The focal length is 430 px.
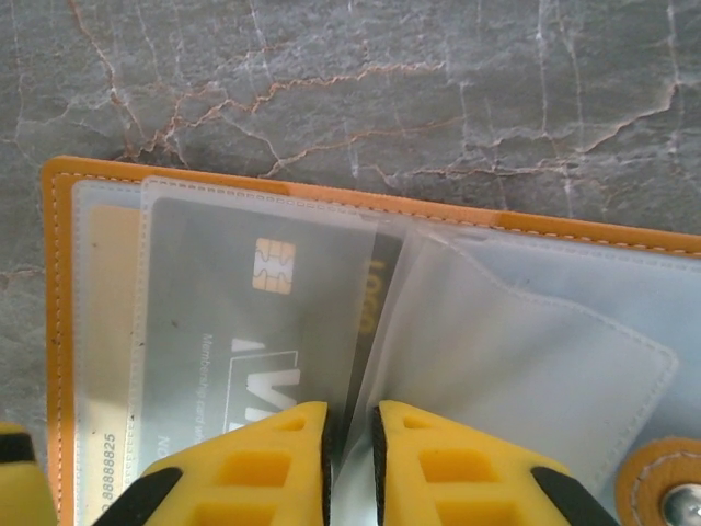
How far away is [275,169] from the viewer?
0.10 m

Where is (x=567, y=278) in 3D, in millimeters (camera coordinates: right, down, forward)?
(40, 4, 81)

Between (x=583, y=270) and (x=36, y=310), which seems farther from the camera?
(x=36, y=310)

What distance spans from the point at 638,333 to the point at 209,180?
9.2cm

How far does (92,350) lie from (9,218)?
0.04m

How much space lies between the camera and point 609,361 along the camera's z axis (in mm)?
81

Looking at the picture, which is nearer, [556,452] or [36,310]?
[556,452]

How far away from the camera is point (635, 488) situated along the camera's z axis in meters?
0.08

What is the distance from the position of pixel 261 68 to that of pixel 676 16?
0.08 m

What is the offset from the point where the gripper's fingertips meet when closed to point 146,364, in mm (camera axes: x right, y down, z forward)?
(-50, -10, 7)

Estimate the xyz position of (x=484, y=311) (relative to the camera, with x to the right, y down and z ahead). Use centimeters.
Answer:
(2.5, 1.0, 8.4)

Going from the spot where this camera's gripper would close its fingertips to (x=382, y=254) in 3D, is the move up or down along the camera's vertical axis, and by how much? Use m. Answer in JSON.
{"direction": "up", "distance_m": 0.036}

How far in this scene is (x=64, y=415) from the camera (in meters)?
0.11

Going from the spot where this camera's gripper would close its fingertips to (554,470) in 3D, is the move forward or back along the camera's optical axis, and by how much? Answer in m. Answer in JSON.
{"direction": "back", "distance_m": 0.031}

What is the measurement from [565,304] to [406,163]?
1.63 inches

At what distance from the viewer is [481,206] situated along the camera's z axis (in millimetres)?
86

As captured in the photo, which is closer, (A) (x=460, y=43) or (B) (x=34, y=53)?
(A) (x=460, y=43)

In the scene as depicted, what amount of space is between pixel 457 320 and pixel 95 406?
91mm

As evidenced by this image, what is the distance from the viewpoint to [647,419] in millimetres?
81

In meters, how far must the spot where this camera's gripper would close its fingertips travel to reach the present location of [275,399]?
0.02

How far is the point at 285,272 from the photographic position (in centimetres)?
9.1

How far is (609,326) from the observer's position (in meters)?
0.08

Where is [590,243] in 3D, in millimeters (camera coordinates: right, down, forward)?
(45, -3, 81)

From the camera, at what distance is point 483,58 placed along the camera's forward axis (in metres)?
0.08

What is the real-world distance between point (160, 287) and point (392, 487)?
0.217 feet
